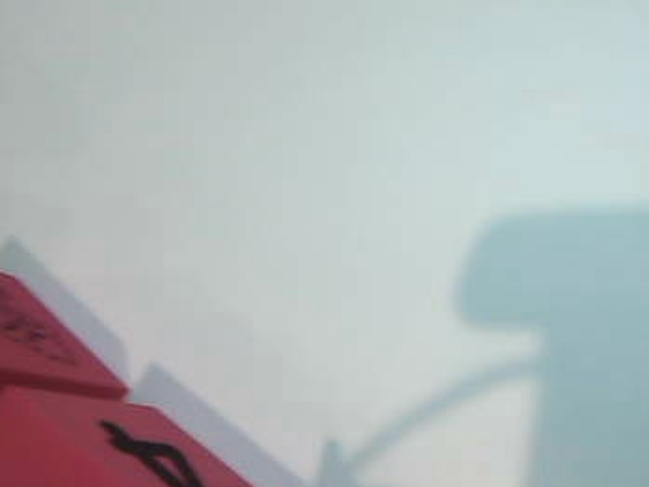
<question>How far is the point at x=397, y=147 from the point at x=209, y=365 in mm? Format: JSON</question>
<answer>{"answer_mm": 71}</answer>
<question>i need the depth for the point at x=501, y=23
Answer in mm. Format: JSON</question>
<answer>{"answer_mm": 206}</answer>
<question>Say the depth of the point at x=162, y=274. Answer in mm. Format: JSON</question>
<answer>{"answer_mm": 225}</answer>
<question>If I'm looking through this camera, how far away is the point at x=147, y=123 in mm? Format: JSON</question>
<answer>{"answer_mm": 240}</answer>
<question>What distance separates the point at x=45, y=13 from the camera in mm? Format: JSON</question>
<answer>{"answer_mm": 266}</answer>
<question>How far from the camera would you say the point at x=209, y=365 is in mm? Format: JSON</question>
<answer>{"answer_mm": 212}</answer>
